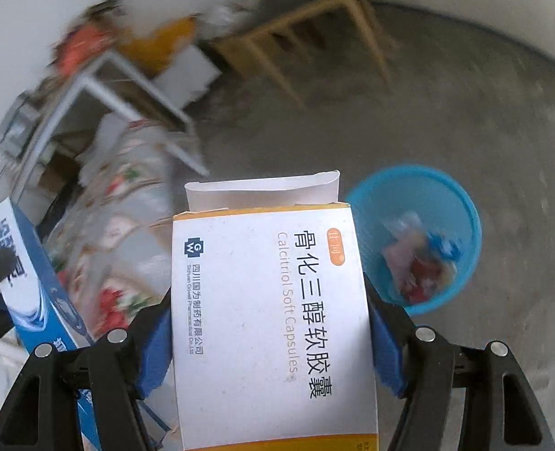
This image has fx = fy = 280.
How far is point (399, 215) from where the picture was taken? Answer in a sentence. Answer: That's 52.8 centimetres.
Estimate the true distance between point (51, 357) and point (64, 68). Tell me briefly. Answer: Around 128.6 centimetres, point to point.
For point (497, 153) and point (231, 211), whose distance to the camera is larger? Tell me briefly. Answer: Probably point (497, 153).
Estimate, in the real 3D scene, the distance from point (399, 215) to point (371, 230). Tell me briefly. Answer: Approximately 6.7 centimetres.
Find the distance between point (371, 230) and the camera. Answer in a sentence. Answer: The depth is 54.5 centimetres.
